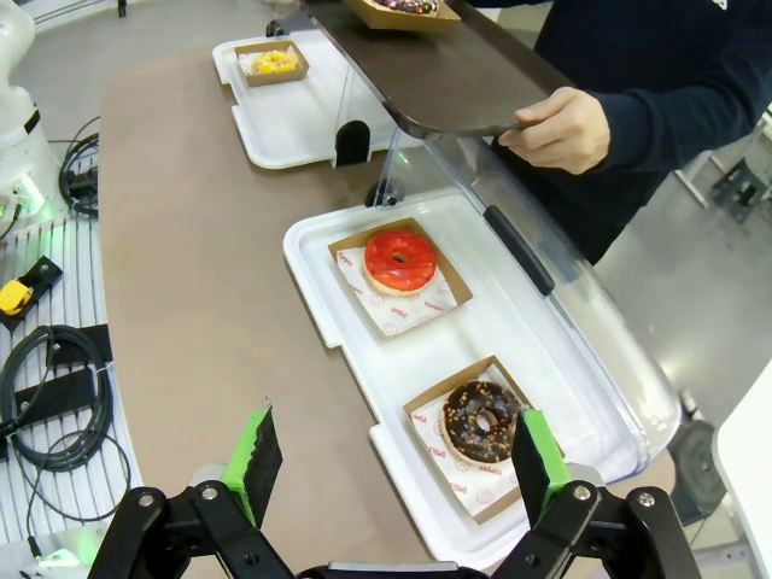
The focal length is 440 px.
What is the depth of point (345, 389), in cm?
46.8
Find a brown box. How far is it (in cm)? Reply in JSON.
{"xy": [379, 18], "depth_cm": 43.1}
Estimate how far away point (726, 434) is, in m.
0.525
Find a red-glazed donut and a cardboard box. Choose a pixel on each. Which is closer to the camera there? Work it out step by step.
Red-glazed donut: at (401, 259), depth: about 53.1 cm
Cardboard box: at (471, 373), depth: about 46.7 cm
Comparison: 46.7 < 53.1
Answer: cardboard box
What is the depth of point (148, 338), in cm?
45.6
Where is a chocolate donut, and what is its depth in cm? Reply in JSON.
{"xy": [480, 409], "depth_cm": 44.2}
